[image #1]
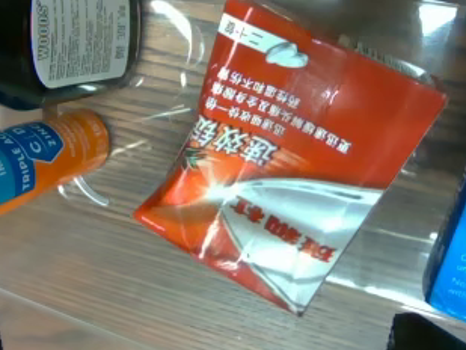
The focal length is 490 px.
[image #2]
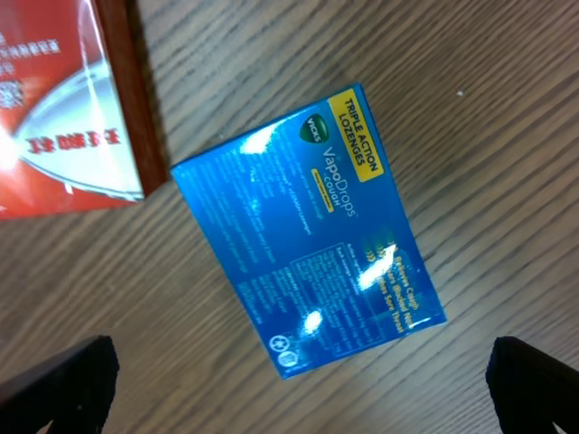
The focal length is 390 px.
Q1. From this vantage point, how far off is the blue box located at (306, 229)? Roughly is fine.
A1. 16cm

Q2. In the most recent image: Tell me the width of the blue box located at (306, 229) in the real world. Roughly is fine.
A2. 8cm

